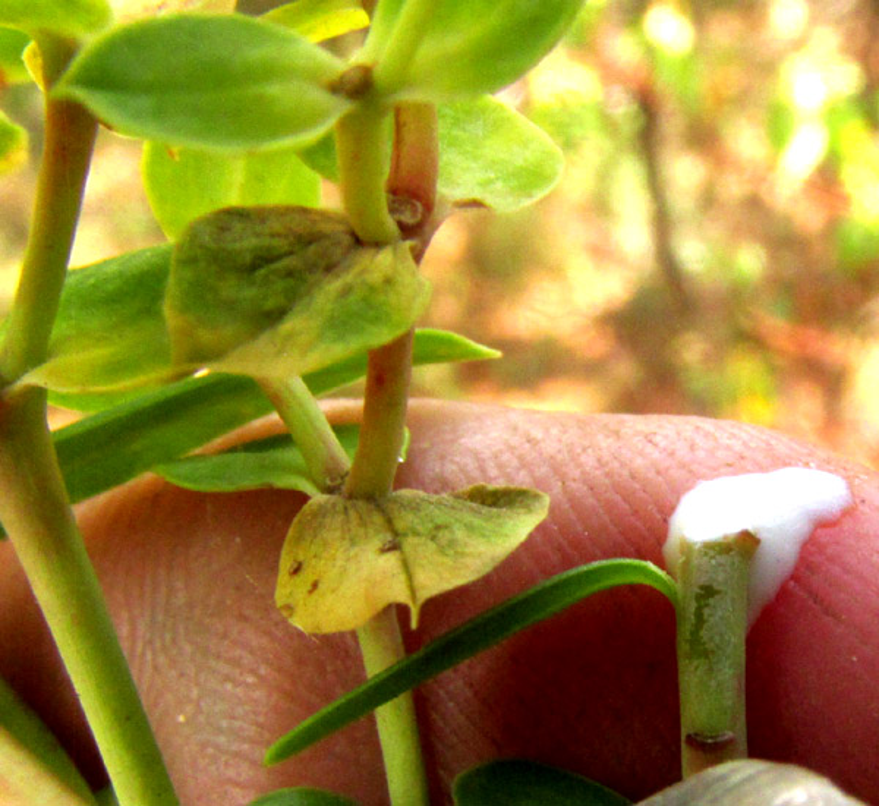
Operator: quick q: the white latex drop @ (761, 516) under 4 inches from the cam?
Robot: Yes
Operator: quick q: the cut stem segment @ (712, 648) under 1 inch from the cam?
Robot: No
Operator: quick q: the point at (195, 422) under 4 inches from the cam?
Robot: Yes
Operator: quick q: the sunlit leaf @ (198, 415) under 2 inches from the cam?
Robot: No
